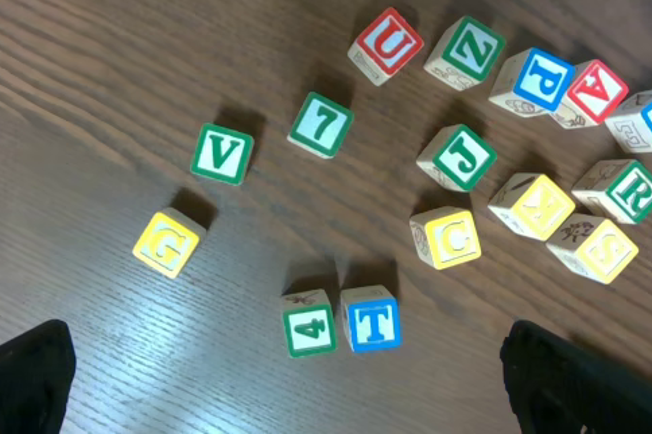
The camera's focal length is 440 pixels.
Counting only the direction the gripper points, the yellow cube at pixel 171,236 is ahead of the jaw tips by 14.9 cm.
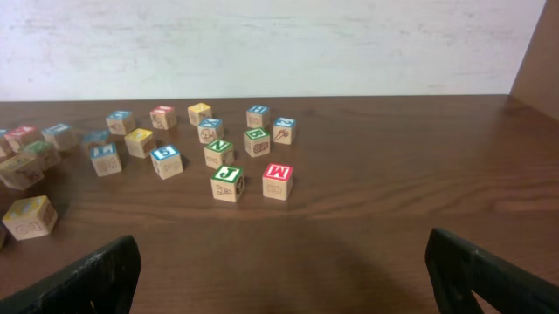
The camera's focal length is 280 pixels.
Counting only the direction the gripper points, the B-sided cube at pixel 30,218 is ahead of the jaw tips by 15.2 cm.
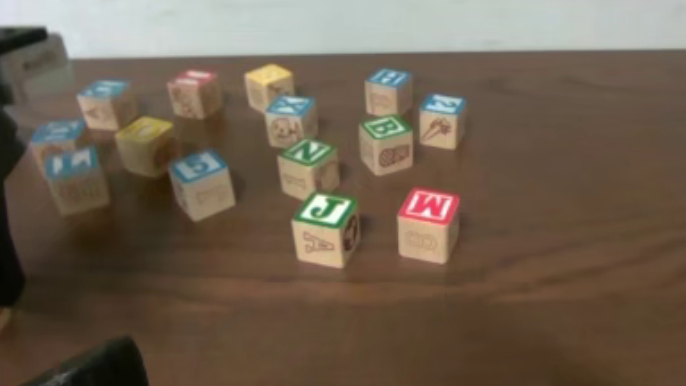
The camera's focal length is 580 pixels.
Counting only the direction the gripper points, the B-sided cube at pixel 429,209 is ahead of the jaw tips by 22.3 cm.
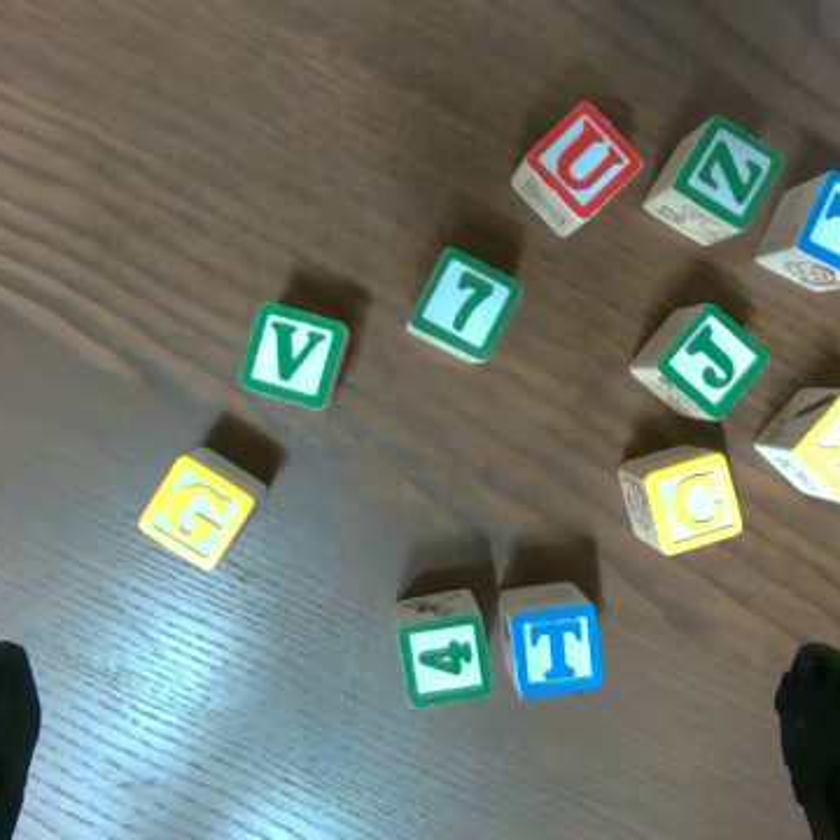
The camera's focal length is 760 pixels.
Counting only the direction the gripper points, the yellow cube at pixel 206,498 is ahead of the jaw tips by 14.8 cm.
